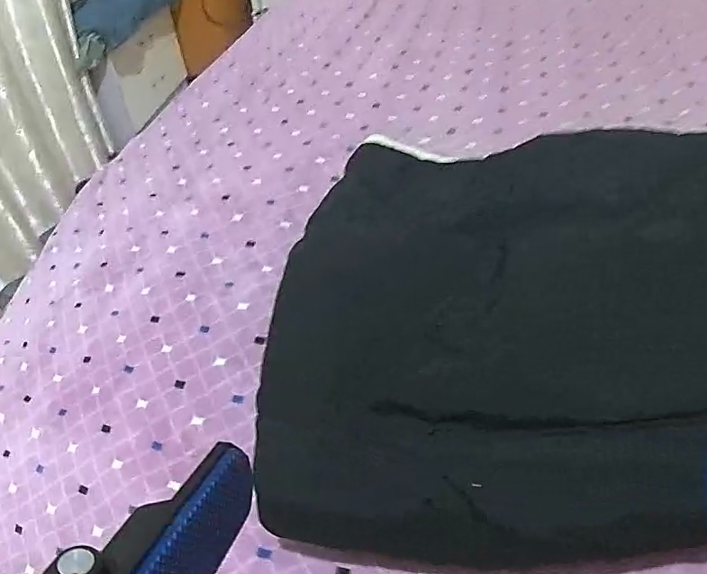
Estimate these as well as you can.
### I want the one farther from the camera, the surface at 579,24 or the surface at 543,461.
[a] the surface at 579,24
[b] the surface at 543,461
[a]

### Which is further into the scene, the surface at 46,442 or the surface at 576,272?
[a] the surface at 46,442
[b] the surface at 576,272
[a]

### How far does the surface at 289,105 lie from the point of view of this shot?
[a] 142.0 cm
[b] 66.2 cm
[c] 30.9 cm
[b]

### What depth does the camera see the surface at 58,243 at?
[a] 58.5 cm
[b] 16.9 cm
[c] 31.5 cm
[a]

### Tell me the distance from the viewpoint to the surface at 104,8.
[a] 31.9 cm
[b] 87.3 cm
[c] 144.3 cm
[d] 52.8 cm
[c]

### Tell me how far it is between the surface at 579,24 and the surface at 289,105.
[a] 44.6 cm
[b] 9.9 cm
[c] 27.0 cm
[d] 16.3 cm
[a]

